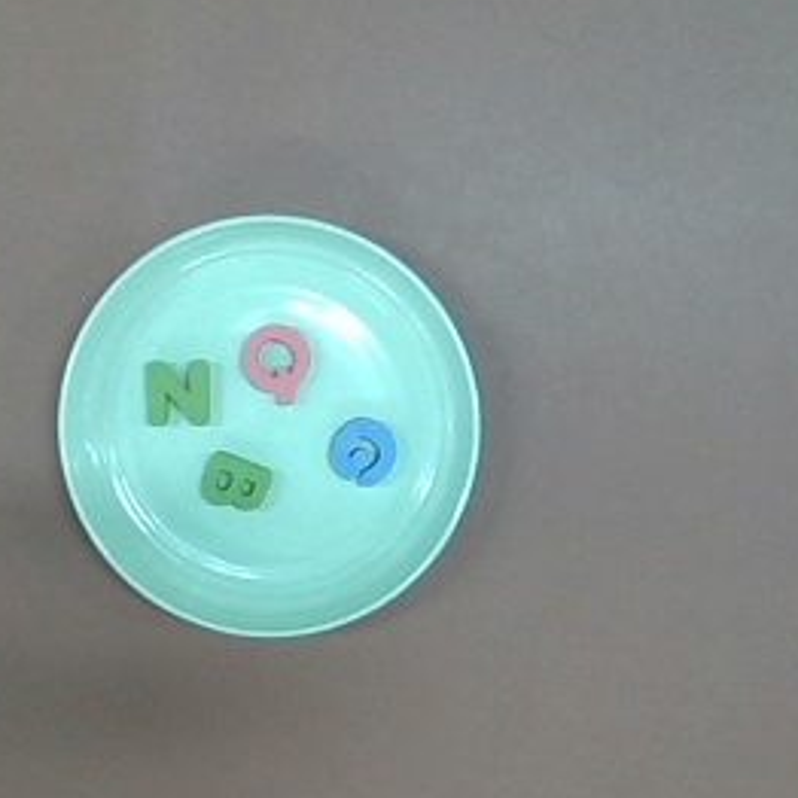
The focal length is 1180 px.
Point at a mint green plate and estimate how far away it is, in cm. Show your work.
Position in the image: (269, 437)
Opposite edges: (269, 217), (269, 635)
Span in pixels = 635 − 217 = 418 px
Real span ≈ 19.8 cm
Depth = focal length × real span / span in pixels = 1180 × 19.8 / 418 = 55.9 cm
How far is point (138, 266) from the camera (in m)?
0.543
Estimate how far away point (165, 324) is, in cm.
56.8
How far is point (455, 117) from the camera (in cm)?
55.3
